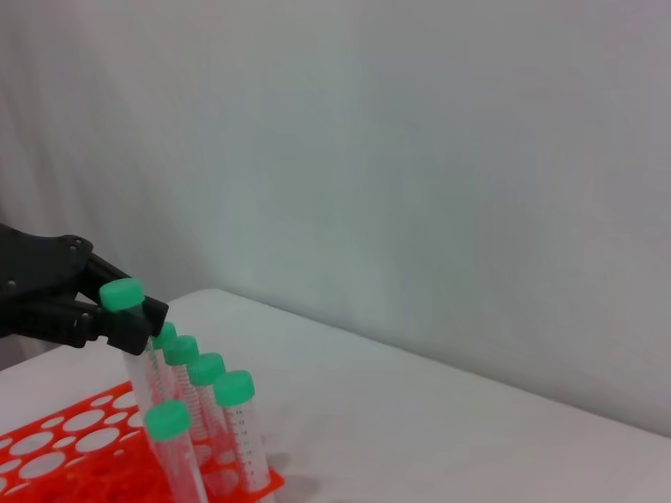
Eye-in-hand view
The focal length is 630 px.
Query: Looking at this photo, is pixel (440, 351) or pixel (500, 471) farther from where the picture was taken?
Result: Pixel (440, 351) sits farther back.
Query: how far is pixel (414, 444) from pixel (537, 39) in real life
Result: ~0.288 meters
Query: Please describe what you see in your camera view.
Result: A black gripper reaches in from the left and is at a clear plastic tube with a green cap. More tubes like it stand in a red rack with round holes at the lower left. The rest of the view is an empty white table against a pale, plain backdrop.
Query: depth of the rack at (63, 452)
Result: 0.421 meters or so.
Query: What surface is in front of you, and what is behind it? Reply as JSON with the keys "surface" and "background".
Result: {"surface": "plain white tabletop", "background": "plain pale grey-white backdrop"}
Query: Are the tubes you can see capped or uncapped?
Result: The tubes are all capped.
Query: what depth is pixel (633, 393) at
Result: Pixel (633, 393) sits about 0.446 meters away.
